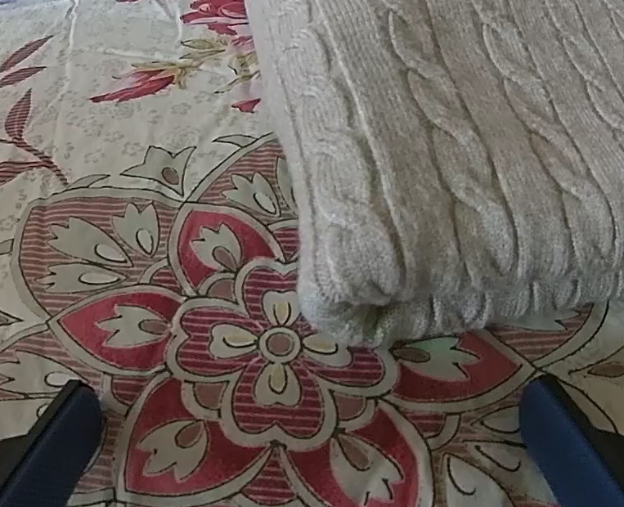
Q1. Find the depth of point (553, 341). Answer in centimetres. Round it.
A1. 12cm

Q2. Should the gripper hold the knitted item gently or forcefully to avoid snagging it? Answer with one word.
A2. Gently

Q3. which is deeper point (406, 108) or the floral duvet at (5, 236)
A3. the floral duvet at (5, 236)

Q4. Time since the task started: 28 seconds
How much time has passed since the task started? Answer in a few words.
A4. 28 seconds

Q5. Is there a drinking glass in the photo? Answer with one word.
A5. No

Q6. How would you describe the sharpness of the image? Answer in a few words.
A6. Slightly soft and grainy

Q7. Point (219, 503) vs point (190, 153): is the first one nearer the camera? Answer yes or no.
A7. yes

